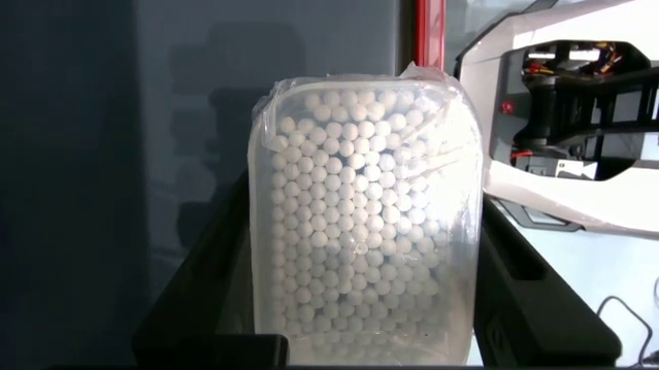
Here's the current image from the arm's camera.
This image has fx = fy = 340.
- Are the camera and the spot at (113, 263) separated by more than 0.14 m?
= Yes
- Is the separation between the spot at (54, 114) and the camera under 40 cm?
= Yes
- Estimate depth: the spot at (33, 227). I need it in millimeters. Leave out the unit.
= 191
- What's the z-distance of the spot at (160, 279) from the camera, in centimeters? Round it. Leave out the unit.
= 19
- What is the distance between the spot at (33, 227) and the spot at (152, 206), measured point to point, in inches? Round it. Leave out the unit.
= 3
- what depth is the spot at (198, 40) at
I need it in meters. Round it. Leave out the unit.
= 0.17
